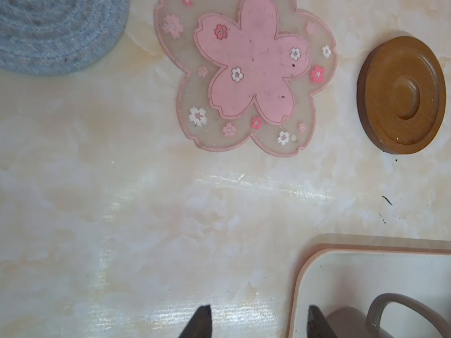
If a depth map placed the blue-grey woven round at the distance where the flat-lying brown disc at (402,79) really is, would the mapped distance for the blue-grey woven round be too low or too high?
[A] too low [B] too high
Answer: [B]
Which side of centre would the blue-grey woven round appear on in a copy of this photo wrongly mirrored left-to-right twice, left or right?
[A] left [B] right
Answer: [A]
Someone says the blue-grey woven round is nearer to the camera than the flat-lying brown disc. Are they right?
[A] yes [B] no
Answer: [A]
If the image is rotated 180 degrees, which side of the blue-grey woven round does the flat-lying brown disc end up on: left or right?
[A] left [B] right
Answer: [A]
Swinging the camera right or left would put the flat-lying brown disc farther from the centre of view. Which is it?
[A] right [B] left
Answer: [B]
